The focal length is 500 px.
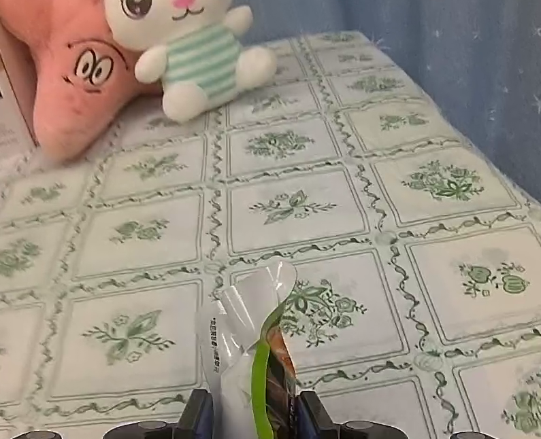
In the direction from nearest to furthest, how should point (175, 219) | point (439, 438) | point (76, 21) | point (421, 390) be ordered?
point (439, 438), point (421, 390), point (175, 219), point (76, 21)

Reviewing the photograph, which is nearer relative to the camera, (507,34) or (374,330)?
(374,330)

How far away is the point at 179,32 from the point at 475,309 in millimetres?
333

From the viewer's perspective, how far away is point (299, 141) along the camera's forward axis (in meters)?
0.399

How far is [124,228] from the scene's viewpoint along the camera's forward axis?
34.1 cm

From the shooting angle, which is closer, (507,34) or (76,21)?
(76,21)

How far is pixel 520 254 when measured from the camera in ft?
0.888

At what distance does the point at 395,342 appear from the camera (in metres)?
0.238

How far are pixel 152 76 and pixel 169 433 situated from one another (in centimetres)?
39.4

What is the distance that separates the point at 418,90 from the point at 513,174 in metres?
0.391

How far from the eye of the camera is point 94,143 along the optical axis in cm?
46.7

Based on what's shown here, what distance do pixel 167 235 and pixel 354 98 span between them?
224 mm

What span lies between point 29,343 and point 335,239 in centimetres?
19.2

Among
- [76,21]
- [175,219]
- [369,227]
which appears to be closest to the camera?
[369,227]

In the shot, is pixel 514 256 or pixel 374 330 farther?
pixel 514 256

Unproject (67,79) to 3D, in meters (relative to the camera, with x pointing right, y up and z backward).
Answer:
(-0.191, 0.138, -0.449)

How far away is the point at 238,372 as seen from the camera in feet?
0.415

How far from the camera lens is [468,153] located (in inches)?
13.70

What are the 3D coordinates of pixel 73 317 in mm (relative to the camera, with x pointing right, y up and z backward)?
(-117, -56, -282)

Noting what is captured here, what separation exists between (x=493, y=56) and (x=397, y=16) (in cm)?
15.1

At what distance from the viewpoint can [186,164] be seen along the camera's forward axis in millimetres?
400

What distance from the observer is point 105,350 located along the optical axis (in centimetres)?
25.9

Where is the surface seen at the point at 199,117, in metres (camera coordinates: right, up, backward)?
(-0.065, 0.097, -0.471)
